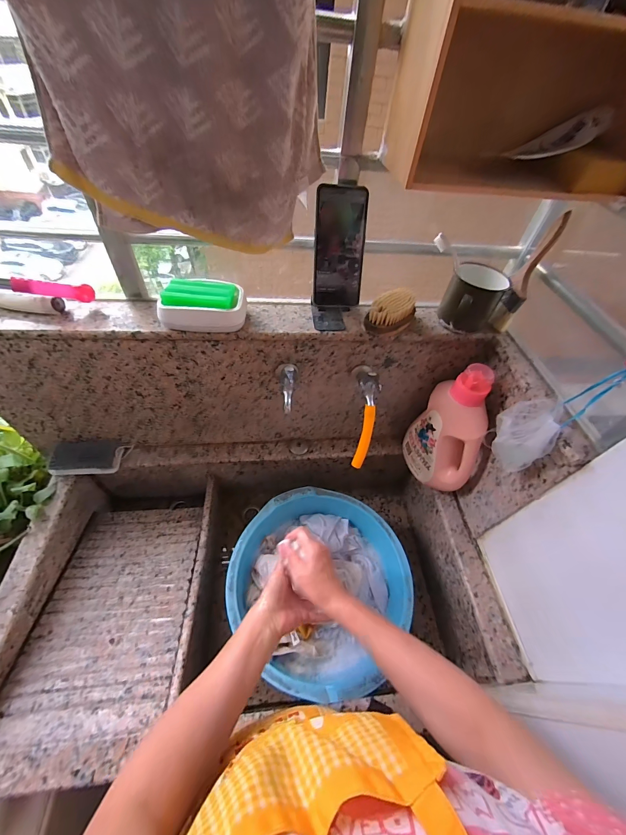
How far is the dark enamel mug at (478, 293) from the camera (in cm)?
56.4
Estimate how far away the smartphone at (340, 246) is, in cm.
48.6
